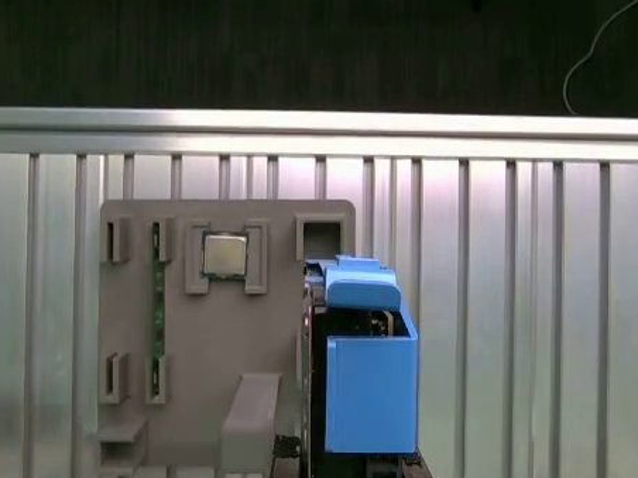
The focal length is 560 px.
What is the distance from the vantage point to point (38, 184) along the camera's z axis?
451 mm

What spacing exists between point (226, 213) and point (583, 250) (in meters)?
0.296

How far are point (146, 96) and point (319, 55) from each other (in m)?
0.407

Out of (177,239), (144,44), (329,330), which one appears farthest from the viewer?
(144,44)

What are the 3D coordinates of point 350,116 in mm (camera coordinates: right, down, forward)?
(26, -101, 458)

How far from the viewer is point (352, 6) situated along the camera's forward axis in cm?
126.3

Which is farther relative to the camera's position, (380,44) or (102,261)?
(380,44)

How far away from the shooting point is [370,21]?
1.265 meters

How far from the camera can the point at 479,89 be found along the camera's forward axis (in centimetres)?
127.7

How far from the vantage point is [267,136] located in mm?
459

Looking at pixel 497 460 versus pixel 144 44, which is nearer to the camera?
pixel 497 460

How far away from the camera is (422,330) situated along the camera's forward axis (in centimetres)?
46.2

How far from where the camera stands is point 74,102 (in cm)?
125.4

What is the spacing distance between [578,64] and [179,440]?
1.236 m

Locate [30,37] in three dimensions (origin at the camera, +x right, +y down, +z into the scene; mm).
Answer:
(-663, -463, 1250)

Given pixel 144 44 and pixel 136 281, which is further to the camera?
pixel 144 44

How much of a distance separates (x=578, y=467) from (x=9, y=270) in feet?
1.632

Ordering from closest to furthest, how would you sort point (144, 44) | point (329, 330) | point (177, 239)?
point (329, 330)
point (177, 239)
point (144, 44)

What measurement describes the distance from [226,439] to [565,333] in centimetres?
29.9

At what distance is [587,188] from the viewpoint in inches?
18.28

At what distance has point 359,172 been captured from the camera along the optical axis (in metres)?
0.459

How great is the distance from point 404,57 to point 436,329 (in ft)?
3.117

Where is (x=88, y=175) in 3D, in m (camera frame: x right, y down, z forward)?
(-0.189, -0.052, 0.452)
